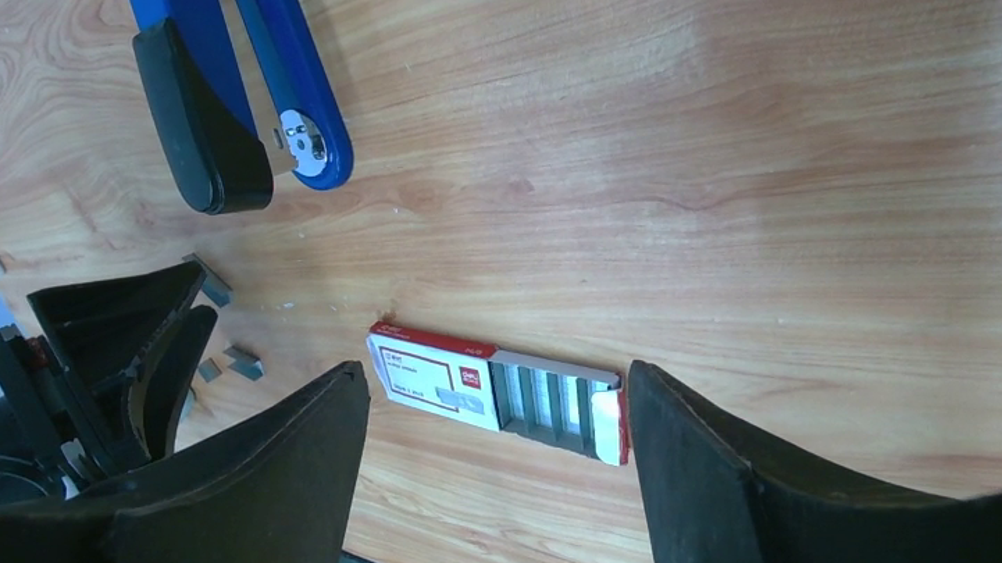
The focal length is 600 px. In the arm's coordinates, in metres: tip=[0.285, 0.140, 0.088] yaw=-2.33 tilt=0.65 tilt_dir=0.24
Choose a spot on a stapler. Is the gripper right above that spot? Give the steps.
Stapler: pixel (214, 150)
Going straight down, the gripper lands at: (601, 255)
Error right in the picture ~ -0.119 m
Error up in the picture ~ 0.034 m
Picture right, in the arm's axes = (cos(yaw), sin(yaw)) = (cos(-2.33), sin(-2.33)) = (-0.688, -0.725)
Picture up, in the arm's axes = (-sin(yaw), cos(yaw)) = (0.725, -0.688)
Move = error right * picture right + error up * picture up = -0.119 * (-0.688, -0.725) + 0.034 * (0.725, -0.688) = (0.107, 0.063) m
Target = tip + move = (0.285, 0.140) + (0.107, 0.063) = (0.392, 0.203) m
Length of the move = sqrt(0.107**2 + 0.063**2) = 0.124 m
Lined up (within 0.02 m)? 0.124 >= 0.02, so no
